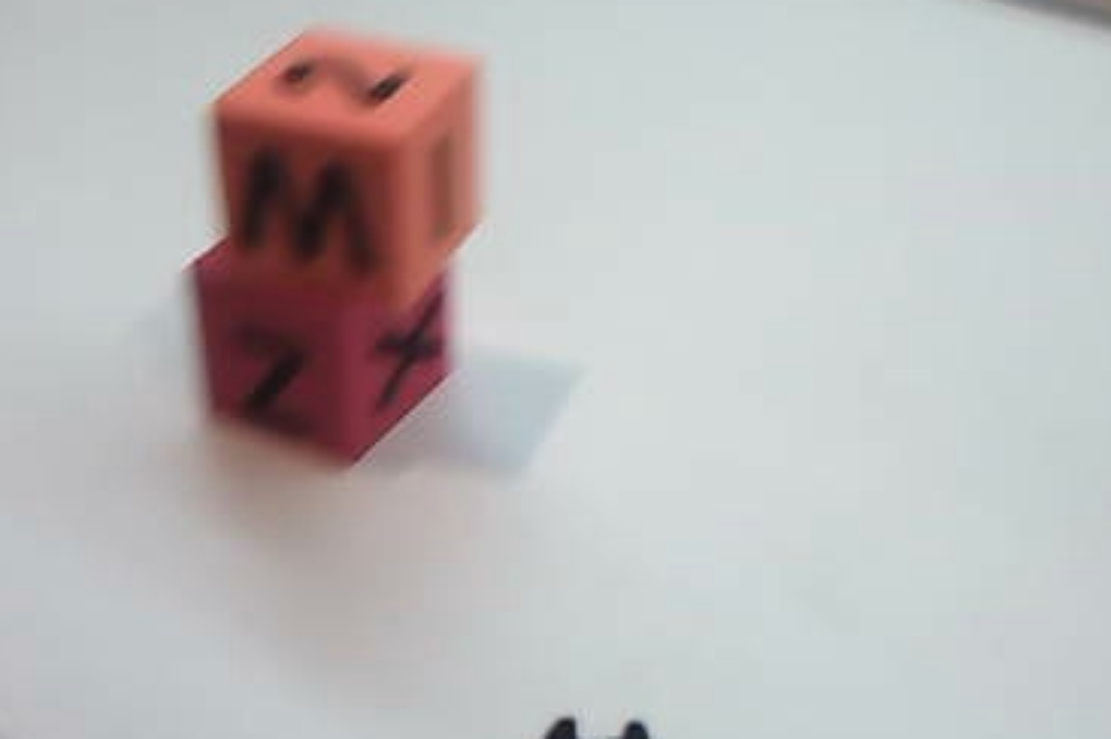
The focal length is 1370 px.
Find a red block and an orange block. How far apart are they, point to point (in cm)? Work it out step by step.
Red block: pixel (307, 361), depth ≈ 36.7 cm
Orange block: pixel (346, 140), depth ≈ 33.4 cm
Offset in the image plane ≈ 6.0 cm
Depth offset = 36.7 - 33.4 = 3.3 cm
Total distance = sqrt(offset in the image plane^2 + depth offset^2) = sqrt(6.0^2 + 3.3^2) = 6.8 cm
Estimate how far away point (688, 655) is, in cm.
32.9
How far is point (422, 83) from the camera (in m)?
0.355
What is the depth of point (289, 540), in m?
0.353
